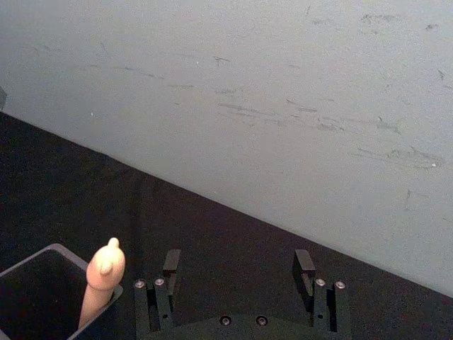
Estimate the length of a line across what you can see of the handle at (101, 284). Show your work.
Real size ≈ 1.4 cm
Edge pixels: (86, 278), (114, 290)
Apparent size = √((114 - 86)² + (290 - 278)²) = 30 px
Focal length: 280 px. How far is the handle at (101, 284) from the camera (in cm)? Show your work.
Depth = focal length · real size / apparent size = 280 · 1.4 / 30 = 13.1 cm
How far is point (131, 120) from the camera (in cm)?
49.6
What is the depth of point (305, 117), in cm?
35.1
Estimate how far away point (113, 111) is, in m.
0.51
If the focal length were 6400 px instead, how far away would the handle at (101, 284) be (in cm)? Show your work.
Depth = focal length · real size / apparent size = 6400 · 1.4 / 30 = 298.7 cm
